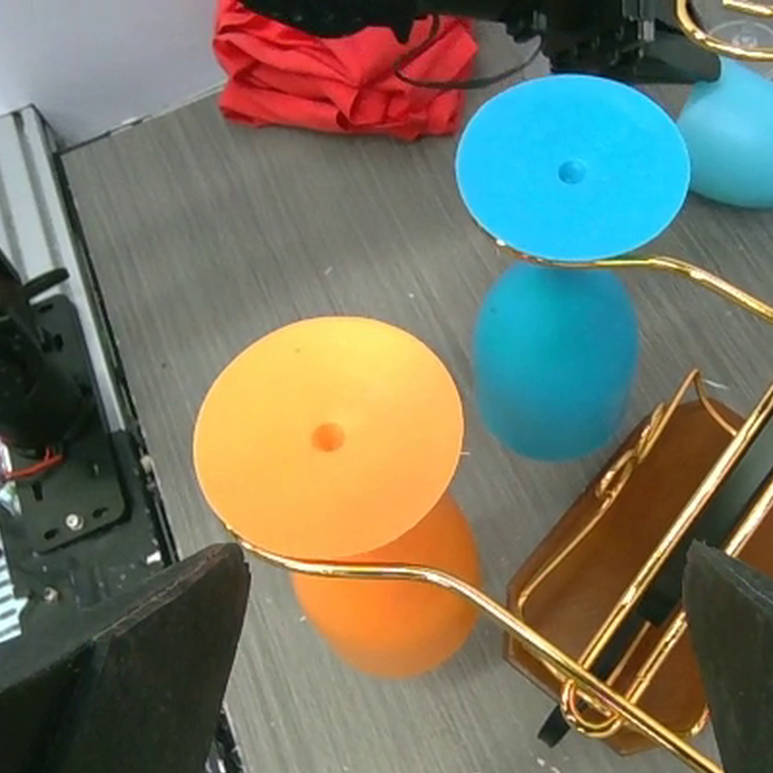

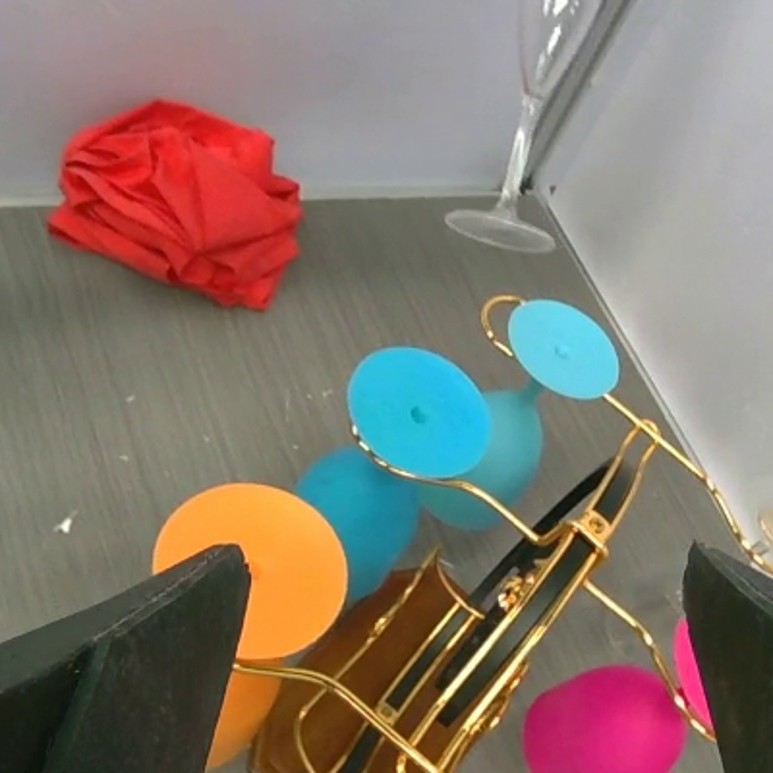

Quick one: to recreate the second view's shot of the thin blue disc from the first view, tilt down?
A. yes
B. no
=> B
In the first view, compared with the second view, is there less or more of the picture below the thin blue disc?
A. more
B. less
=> A
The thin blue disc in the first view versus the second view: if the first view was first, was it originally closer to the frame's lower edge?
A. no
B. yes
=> A
